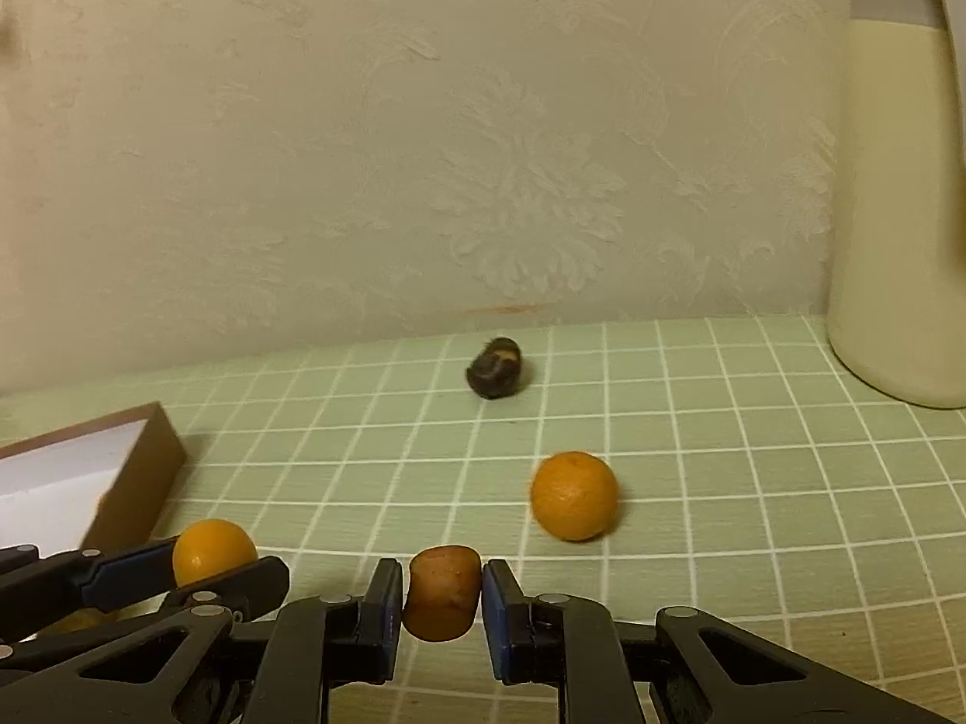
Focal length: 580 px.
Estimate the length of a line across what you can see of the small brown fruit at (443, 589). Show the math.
Actual size ≈ 2.4 cm
Opposite edges: (436, 642), (449, 545)
Size in pixels = √((449 − 436)² + (642 − 545)²) = 98 px
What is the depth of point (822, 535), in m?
0.220
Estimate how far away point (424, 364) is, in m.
0.411
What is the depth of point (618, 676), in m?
0.072
